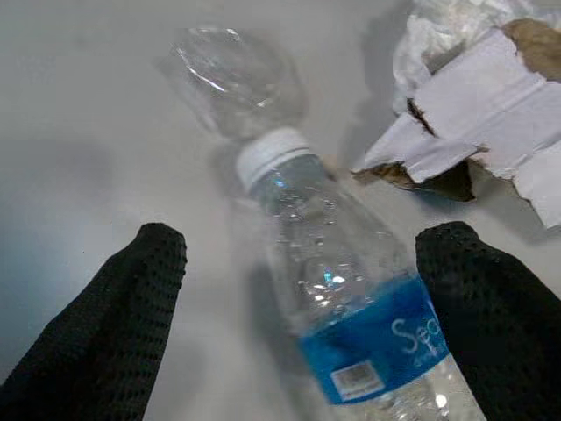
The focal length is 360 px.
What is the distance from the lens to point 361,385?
105 millimetres

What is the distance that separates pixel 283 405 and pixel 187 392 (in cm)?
3.4

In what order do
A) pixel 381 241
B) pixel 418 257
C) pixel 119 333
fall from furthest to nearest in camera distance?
pixel 381 241 → pixel 418 257 → pixel 119 333

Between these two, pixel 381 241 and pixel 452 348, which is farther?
pixel 381 241

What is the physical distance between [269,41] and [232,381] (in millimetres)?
146

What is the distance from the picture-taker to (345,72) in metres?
0.17

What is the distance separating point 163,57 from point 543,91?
15.2 cm

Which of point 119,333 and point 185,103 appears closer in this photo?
point 119,333

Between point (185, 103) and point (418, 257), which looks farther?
point (185, 103)

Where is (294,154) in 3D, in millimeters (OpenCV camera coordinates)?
(5, -21, 142)

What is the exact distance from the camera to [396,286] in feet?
0.36

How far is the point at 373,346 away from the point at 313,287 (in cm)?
2.7

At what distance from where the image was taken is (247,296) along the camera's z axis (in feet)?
0.43

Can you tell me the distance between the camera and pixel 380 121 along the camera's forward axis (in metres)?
0.16

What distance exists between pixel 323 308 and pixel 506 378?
0.06m

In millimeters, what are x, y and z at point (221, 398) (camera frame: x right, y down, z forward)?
(-20, 66, 122)

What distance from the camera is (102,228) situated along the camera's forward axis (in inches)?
5.25

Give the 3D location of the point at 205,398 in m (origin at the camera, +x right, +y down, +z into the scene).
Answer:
(-0.026, 0.065, 0.121)

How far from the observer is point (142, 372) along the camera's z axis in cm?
7.0

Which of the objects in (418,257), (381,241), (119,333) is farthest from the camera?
(381,241)

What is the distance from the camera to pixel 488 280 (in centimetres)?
7.0

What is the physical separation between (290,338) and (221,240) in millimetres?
45

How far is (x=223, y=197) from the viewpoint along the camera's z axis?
141mm
